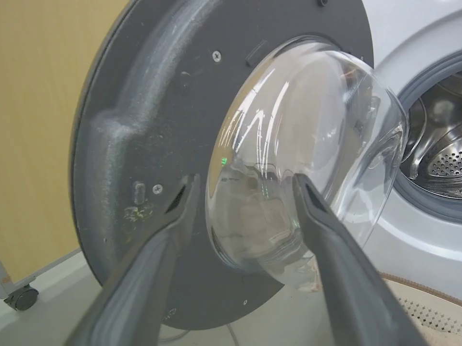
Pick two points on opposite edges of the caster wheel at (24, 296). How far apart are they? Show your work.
Real span ~ 7.2 cm
Edge pixels: (12, 308), (33, 288)
Span in the image = sqrt((33 - 12)**2 + (308 - 288)**2) = 29 px
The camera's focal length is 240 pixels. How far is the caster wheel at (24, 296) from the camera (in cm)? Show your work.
Distance from the camera = focal length * real span / span in the image = 240 * 7.2 / 29 = 59.6 cm
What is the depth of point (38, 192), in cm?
56.9
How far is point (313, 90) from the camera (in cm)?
21.9
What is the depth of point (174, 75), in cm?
16.1
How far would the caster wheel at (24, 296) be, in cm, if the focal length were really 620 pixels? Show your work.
Distance from the camera = focal length * real span / span in the image = 620 * 7.2 / 29 = 153.9 cm
